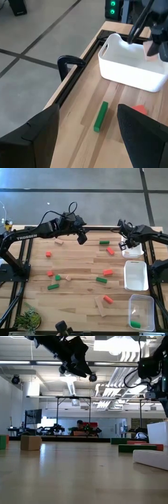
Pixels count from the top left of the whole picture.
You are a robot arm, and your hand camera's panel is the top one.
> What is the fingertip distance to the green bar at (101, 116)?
10.7 inches
